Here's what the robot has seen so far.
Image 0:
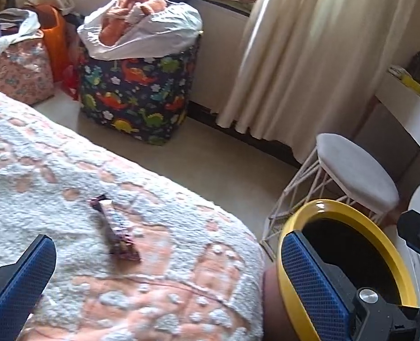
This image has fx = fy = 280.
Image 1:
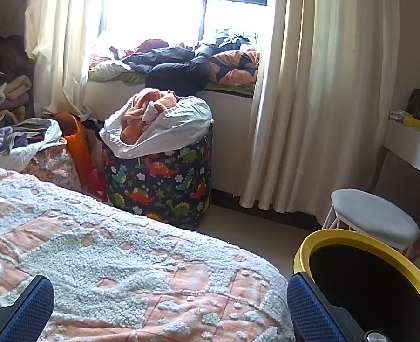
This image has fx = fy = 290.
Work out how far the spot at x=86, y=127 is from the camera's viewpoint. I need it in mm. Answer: 1690 millimeters
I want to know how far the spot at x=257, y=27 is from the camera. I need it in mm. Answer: 2006 millimeters
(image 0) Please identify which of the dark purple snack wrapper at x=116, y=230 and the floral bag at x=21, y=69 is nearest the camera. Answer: the dark purple snack wrapper
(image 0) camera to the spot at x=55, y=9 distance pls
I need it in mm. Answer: 1116 millimeters
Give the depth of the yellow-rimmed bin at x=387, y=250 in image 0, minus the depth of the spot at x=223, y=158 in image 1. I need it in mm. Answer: -1163 millimeters
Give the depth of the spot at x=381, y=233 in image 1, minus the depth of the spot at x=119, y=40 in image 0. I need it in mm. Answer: -188 millimeters
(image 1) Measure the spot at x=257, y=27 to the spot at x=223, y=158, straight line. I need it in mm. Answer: 1185 millimeters
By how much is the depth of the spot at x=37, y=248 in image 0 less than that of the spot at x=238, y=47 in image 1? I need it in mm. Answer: 1420 millimeters
